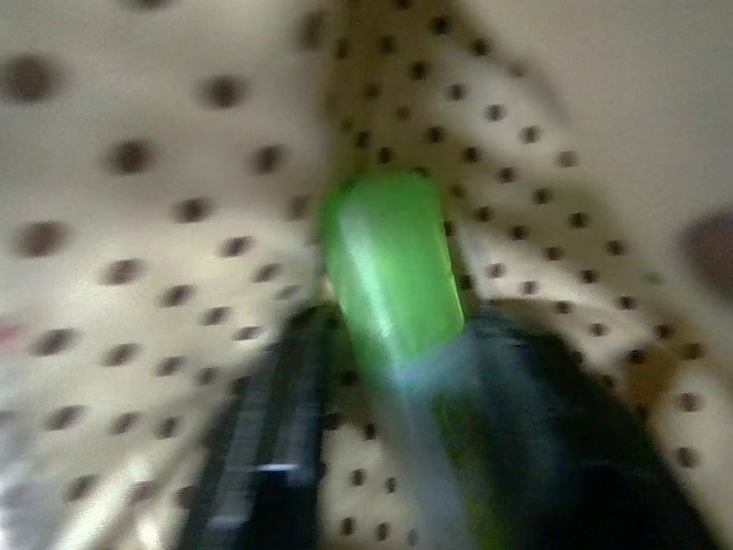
- true distance the spot at pixel (x=149, y=323) to the spot at pixel (x=67, y=303): 1.4cm
- point-to-point distance the spot at pixel (x=110, y=248)–the spot at pixel (x=173, y=291): 1.3cm
- distance between the spot at pixel (x=483, y=147) and the spot at pixel (x=234, y=224): 5.7cm
- the spot at pixel (x=110, y=248) depth from viewpoint: 7.5cm
- lens-to-spot at pixel (x=173, y=291) distance: 8.3cm
- viewer distance to the spot at pixel (x=234, y=224): 8.4cm
